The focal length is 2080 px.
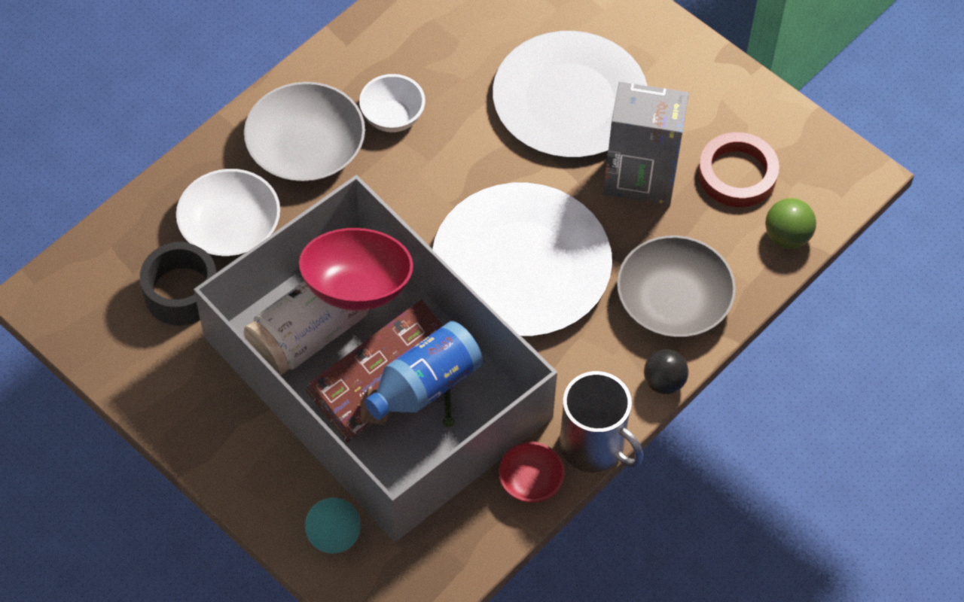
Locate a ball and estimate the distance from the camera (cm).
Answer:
(791, 223), 270.1 cm

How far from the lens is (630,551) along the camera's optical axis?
3276 millimetres

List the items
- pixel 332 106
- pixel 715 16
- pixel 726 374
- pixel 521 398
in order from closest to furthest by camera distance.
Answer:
pixel 521 398
pixel 332 106
pixel 726 374
pixel 715 16

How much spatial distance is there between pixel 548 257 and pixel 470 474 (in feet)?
1.123

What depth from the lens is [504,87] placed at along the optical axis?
286.3cm

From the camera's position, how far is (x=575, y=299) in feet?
8.840

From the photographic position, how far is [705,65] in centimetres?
290.5

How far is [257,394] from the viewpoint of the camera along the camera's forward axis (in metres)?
2.630

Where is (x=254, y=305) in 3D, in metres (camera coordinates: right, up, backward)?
(-0.293, -0.006, -2.695)

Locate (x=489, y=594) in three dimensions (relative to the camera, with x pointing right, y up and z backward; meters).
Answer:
(0.010, -0.354, -2.510)

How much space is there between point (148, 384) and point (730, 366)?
1.162 m

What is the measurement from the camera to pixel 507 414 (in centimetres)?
249.8

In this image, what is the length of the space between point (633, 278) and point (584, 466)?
11.07 inches

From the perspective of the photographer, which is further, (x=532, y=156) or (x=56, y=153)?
(x=56, y=153)

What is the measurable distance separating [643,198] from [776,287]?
0.215m

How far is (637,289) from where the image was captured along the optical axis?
270.9 centimetres

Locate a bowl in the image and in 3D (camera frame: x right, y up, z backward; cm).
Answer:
[531, 472], at (6.1, -21.2, -257.7)

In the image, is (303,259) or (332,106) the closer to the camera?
(303,259)

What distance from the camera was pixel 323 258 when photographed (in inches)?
102.97
